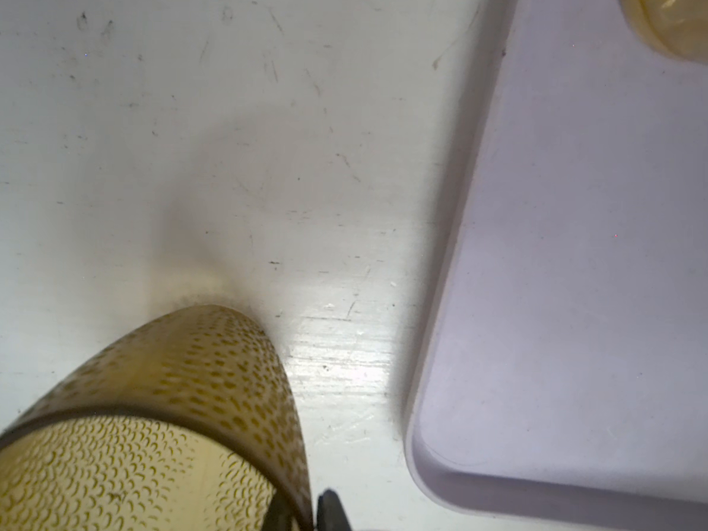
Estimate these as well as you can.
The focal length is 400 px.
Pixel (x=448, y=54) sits 0.127 metres from the camera.
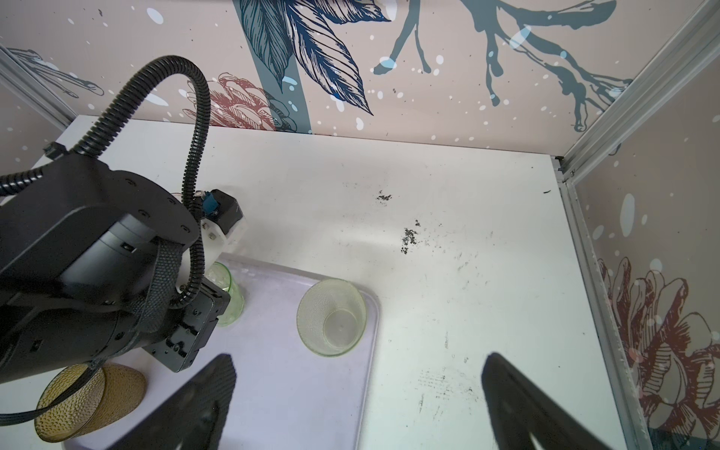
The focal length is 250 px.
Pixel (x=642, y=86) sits 0.392 metres from the camera.
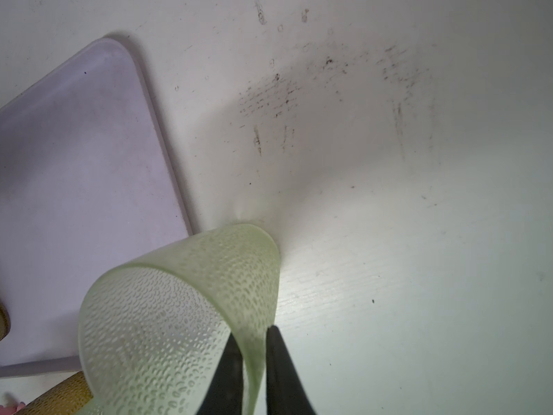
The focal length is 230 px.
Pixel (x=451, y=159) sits 0.157 metres from the camera.
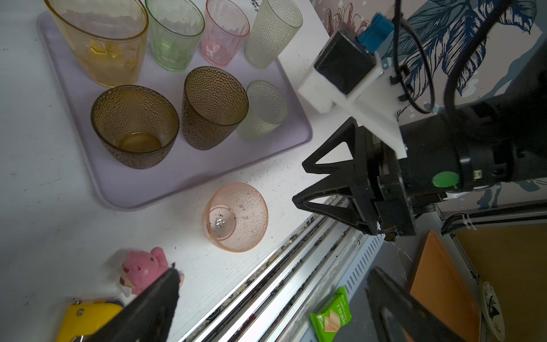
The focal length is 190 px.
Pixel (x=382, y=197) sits 0.144 metres from the camera.
